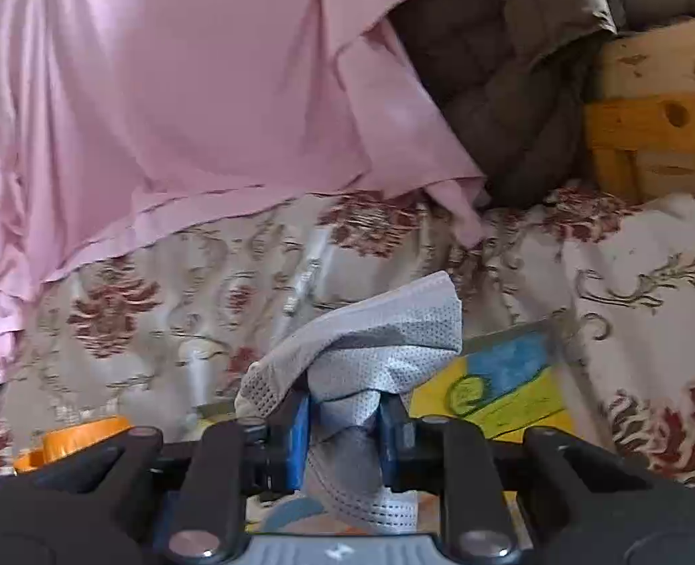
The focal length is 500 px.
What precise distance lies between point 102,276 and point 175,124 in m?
0.377

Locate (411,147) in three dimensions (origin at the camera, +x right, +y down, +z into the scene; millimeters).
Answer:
(85, -179, 638)

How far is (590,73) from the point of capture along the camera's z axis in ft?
1.710

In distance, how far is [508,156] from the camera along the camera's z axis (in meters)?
0.606

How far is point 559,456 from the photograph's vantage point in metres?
0.080

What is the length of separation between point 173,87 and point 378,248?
60.2cm

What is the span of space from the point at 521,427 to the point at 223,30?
905 mm

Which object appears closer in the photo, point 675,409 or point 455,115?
point 675,409

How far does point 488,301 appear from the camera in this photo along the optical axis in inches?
20.64

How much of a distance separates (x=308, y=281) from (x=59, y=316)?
39.9 cm

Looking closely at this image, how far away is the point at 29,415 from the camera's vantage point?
1.637 feet

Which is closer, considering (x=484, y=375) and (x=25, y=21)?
(x=484, y=375)

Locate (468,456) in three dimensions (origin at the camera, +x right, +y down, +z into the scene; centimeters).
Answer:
(2.2, 3.1, 8.4)

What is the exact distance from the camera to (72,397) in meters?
0.511

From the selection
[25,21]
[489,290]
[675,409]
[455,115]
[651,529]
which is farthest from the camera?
[25,21]

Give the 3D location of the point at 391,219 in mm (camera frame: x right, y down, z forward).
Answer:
(55, -78, 613)

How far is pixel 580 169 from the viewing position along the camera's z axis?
573mm

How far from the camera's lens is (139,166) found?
0.878 m

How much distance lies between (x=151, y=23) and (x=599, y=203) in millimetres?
907

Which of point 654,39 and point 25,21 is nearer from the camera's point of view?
point 654,39

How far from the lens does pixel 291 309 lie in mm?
527

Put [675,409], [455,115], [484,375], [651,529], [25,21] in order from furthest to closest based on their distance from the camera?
[25,21] > [455,115] > [484,375] > [675,409] > [651,529]

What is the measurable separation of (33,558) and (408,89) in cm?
67.5
